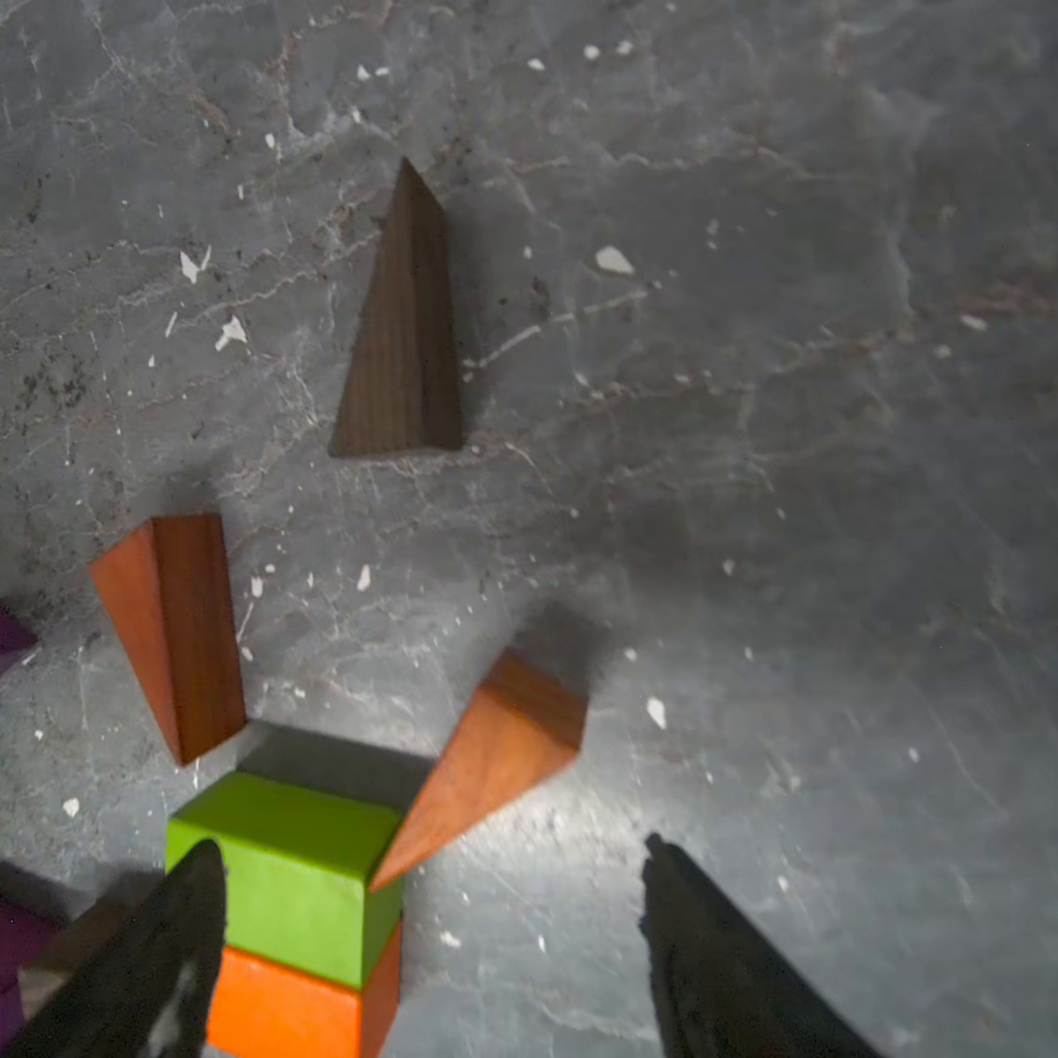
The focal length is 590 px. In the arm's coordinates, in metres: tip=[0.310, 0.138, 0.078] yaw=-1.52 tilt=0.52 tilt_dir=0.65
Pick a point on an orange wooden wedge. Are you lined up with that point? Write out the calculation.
Orange wooden wedge: pixel (488, 760)
Where the gripper would land: (502, 764)
Offset right in the picture ≈ -0.004 m
Offset up in the picture ≈ 0.001 m
Picture right, in the arm's axes = (cos(yaw), sin(yaw)) = (cos(-1.52), sin(-1.52)) = (0.051, -0.999)
Picture up, in the arm's axes = (-sin(yaw), cos(yaw)) = (0.999, 0.051)
Move = offset right · picture right + offset up · picture up = -0.004 · (0.051, -0.999) + 0.001 · (0.999, 0.051) = (0.001, 0.004) m
Target = tip + move = (0.310, 0.138) + (0.001, 0.004) = (0.311, 0.142) m
Distance to move = √(0.001² + 0.004²) = 0.004 m
Lined up (within 0.02 m)? 0.004 < 0.02, so yes
